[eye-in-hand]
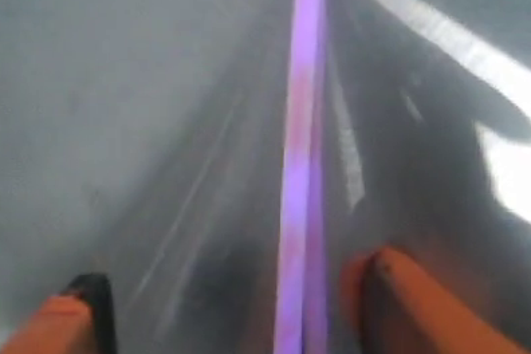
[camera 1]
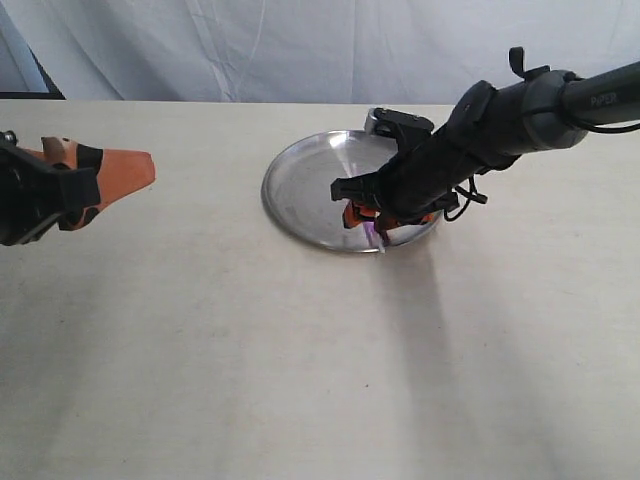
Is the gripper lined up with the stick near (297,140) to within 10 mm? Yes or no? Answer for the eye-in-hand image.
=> no
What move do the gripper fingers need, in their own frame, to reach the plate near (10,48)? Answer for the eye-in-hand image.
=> Looks like 55 mm to the left, 35 mm up and 63 mm forward.
